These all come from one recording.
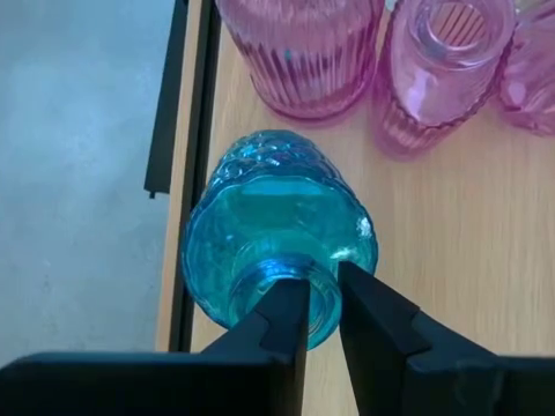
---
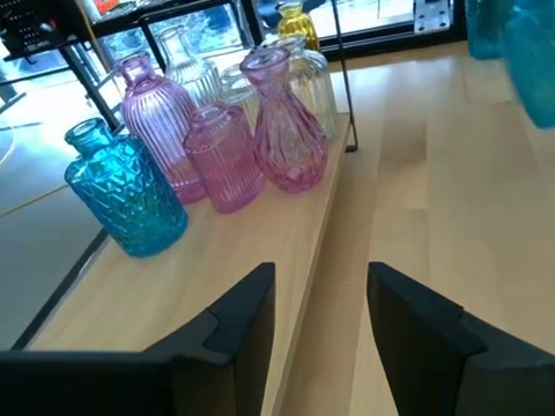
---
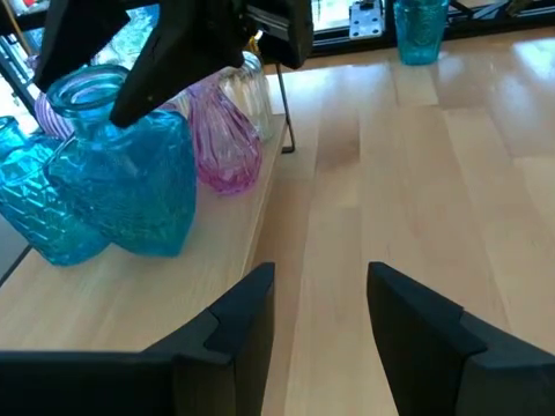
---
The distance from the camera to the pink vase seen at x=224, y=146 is 28.7 centimetres.
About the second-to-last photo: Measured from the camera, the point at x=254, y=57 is 27.3 centimetres away.
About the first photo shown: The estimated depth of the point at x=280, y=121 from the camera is 20.5 centimetres.
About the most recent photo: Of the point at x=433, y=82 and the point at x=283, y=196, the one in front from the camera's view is the point at x=283, y=196.
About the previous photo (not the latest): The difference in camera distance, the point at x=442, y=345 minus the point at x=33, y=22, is -189.7 centimetres.
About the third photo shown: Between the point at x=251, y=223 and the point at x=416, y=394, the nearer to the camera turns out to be the point at x=416, y=394.
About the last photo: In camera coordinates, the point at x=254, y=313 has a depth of 7.2 centimetres.
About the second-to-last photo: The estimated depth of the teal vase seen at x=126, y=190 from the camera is 27.9 centimetres.
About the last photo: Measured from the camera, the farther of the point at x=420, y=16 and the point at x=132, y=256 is the point at x=420, y=16.
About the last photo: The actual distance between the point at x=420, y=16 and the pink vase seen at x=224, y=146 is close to 36.4 centimetres.
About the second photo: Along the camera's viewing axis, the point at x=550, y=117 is 29.1 centimetres out.
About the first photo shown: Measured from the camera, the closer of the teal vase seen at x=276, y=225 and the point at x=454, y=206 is the teal vase seen at x=276, y=225.
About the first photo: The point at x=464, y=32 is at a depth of 12.5 centimetres.
